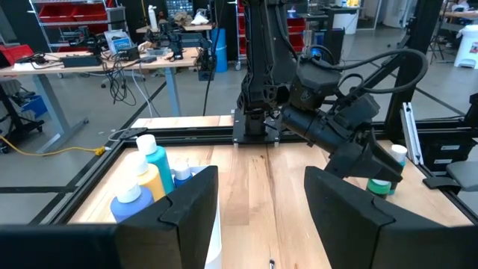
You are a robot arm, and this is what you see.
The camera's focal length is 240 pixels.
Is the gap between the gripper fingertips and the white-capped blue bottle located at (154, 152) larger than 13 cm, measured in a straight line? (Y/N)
Y
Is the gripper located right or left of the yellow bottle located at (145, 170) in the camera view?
right
